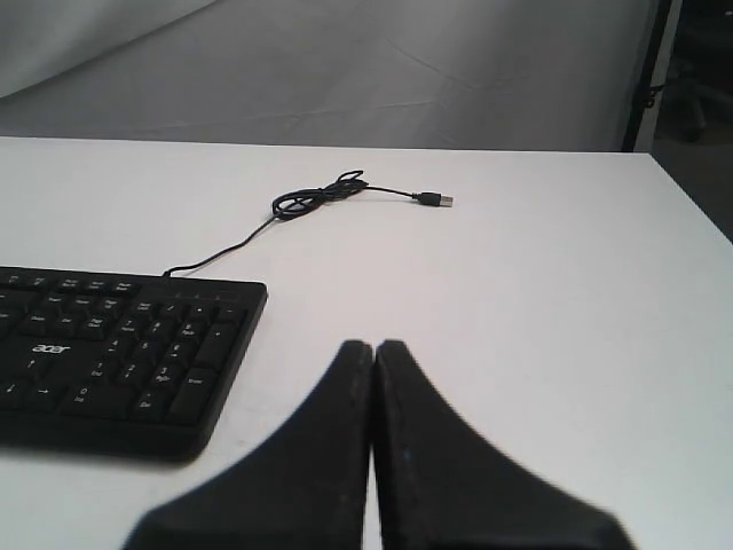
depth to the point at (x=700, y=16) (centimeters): 244.1
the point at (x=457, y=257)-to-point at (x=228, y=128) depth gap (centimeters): 62.0
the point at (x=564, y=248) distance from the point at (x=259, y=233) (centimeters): 26.6
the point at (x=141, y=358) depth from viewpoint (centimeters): 33.4
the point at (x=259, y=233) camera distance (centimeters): 50.3
